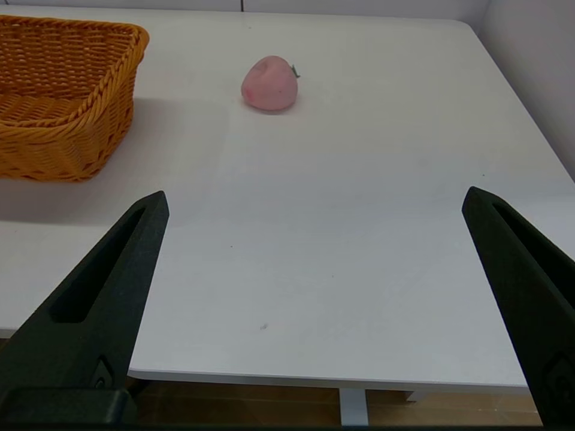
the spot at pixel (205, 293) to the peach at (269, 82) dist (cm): 24
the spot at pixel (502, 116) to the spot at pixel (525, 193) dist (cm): 13
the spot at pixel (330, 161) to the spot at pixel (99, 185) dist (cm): 21
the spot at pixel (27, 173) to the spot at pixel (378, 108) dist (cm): 36
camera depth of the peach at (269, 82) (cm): 40
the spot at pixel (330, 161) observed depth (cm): 37
